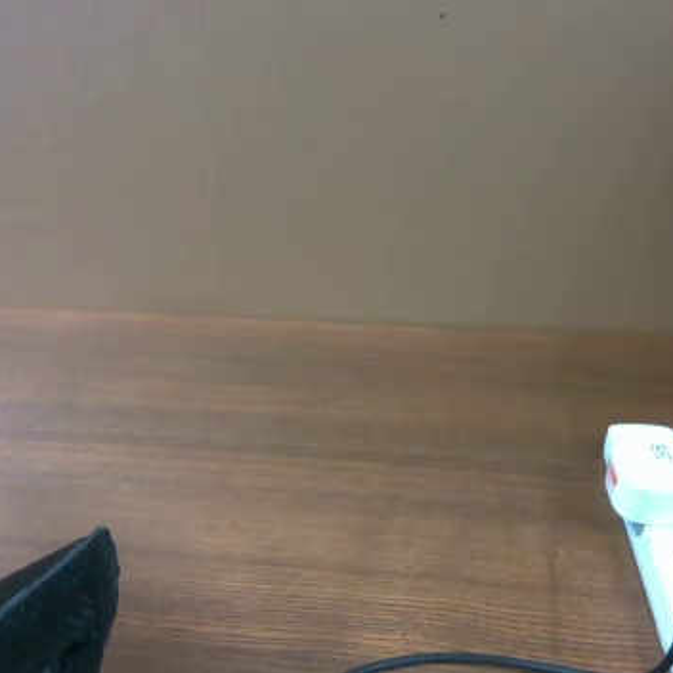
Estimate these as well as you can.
Are my finger tips less than 10 cm off from the white adapter near 656,471? Answer: nope
